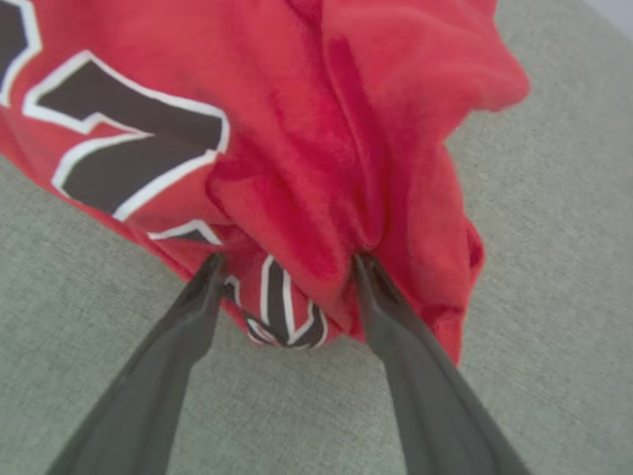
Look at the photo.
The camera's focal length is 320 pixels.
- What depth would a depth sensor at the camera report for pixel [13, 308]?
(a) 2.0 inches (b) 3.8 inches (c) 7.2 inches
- (b) 3.8 inches
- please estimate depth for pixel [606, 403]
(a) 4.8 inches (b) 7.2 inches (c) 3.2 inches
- (a) 4.8 inches
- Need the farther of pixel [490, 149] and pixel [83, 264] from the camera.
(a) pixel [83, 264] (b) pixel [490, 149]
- (b) pixel [490, 149]
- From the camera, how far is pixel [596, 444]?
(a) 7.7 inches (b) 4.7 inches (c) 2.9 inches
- (b) 4.7 inches
